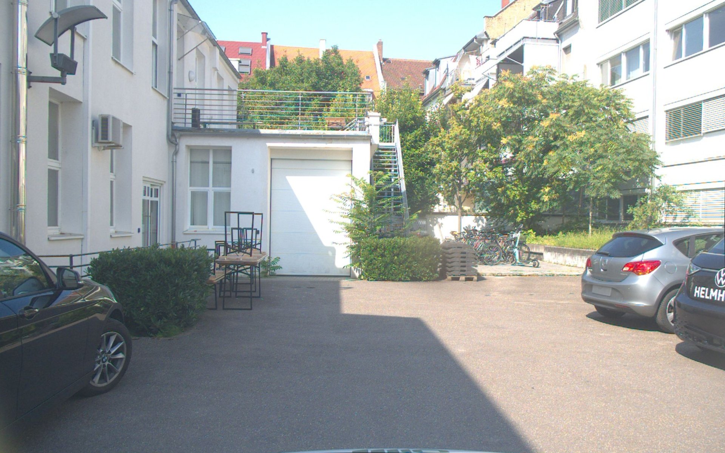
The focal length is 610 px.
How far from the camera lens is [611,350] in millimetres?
7402

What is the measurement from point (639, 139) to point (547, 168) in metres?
3.42

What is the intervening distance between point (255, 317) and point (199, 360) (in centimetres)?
293

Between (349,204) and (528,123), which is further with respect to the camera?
(528,123)

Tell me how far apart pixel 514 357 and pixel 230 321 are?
13.9 ft

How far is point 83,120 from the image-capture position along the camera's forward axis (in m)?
11.5

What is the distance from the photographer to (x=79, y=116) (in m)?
11.5

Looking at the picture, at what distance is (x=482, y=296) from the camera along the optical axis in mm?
13107

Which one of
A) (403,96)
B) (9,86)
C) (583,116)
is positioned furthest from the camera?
(403,96)

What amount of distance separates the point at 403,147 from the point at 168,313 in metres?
21.5

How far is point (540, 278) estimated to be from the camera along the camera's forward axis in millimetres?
17048

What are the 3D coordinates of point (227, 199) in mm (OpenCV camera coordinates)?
(-4246, -681, 18294)

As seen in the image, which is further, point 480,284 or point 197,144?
point 197,144

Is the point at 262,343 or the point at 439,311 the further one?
the point at 439,311

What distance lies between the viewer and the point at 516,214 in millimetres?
25720

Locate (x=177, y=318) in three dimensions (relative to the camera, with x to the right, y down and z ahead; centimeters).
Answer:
(-249, 119, 796)

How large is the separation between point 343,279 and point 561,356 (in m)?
9.88

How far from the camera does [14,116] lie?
8.93 metres

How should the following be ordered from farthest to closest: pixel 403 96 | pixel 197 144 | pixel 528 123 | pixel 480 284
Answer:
pixel 403 96
pixel 528 123
pixel 197 144
pixel 480 284

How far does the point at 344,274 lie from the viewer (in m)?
18.5

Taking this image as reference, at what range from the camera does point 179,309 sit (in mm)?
7884

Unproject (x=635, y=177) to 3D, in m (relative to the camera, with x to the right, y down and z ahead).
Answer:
(11.48, -1.83, 26.23)

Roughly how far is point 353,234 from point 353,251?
1.64 feet
